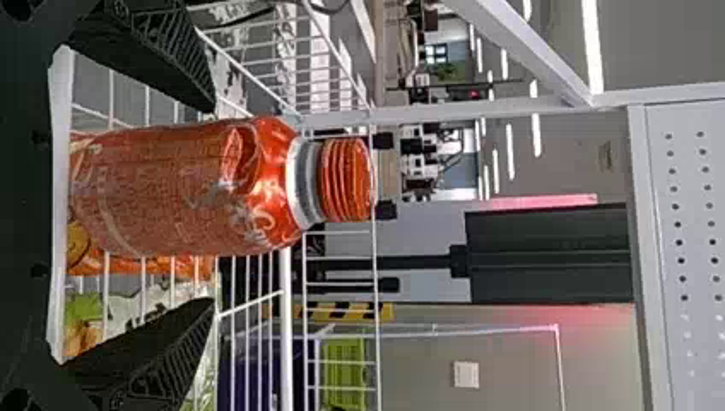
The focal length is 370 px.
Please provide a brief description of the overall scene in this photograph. The image, which appears rotated onto its side, shows a wrapped bottle with a screw cap between two black, ridged gripper fingers. White wire racks or baskets surround it, with colourful packages visible behind. An indoor space with ceiling lights, desks and monitors extends into the background.
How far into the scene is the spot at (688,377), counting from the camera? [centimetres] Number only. 31.8
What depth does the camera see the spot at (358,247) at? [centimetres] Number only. 201.1
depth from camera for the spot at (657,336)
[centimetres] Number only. 32.5
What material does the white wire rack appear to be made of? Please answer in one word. Metal
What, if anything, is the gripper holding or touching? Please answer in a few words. Nothing clearly; a bottle is between its fingers
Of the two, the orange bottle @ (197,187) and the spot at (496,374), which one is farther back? spot at (496,374)
